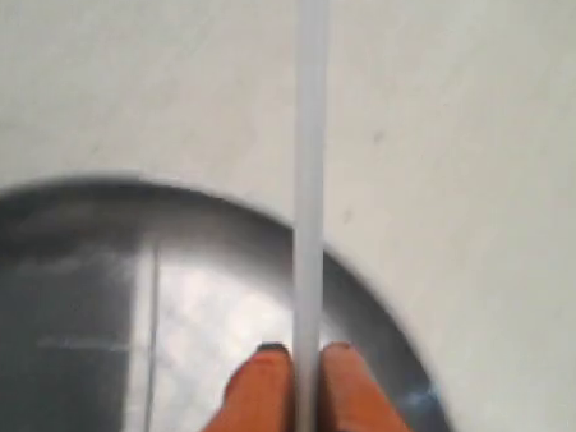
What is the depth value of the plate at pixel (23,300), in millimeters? The camera is 222 millimeters from the plate at pixel (23,300).
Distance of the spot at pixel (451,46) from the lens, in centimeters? Approximately 29.1 centimeters.
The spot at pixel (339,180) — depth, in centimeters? Around 26.1 centimeters.
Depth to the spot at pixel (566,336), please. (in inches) Roughly 10.5 inches.
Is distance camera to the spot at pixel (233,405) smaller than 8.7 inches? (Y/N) Y.
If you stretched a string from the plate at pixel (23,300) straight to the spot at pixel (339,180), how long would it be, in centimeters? Looks like 12.8 centimeters.
